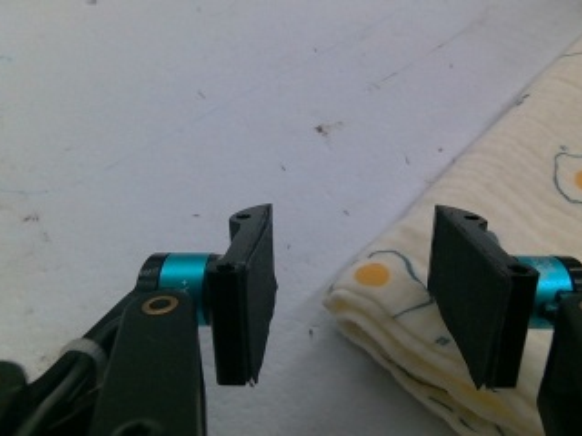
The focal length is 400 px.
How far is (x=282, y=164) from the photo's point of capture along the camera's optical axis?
0.530 ft

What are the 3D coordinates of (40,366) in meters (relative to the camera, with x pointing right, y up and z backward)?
(-0.072, -0.043, -0.118)

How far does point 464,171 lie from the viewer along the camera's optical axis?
13.3cm

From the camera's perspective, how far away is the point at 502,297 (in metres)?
0.07

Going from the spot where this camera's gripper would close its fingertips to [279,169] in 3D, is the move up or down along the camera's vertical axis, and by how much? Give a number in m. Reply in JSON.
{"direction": "up", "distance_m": 0.027}

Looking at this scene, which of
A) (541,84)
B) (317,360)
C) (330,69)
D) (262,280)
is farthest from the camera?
(330,69)

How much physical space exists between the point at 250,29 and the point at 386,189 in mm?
122

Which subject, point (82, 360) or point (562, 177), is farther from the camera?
point (562, 177)

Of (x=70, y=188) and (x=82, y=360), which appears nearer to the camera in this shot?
(x=82, y=360)

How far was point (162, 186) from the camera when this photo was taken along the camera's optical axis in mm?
155

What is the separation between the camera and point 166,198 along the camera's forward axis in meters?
0.15

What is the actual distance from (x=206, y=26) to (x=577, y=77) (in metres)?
0.18

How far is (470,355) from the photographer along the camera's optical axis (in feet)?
0.26

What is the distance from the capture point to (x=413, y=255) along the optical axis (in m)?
0.10

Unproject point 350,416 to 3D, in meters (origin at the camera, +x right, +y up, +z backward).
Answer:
(0.017, -0.057, -0.111)

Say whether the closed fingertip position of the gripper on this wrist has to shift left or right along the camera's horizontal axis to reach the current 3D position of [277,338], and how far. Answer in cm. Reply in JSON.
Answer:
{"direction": "left", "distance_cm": 2.1}

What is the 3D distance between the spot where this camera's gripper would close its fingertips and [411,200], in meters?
0.05

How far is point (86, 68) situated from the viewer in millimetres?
192

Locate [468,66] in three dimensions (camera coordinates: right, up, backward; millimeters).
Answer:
(93, 80, -201)

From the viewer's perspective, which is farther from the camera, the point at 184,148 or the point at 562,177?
the point at 184,148

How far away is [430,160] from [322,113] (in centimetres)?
5.2

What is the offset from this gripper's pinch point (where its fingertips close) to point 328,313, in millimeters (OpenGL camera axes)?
(-4, -23, -15)

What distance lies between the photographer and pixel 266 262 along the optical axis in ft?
0.30

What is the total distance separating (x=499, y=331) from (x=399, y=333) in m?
0.03

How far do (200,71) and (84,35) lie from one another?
6.7cm

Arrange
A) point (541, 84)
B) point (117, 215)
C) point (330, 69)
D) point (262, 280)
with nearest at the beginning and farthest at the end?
point (262, 280)
point (117, 215)
point (541, 84)
point (330, 69)

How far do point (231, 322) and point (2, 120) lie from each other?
0.16 m
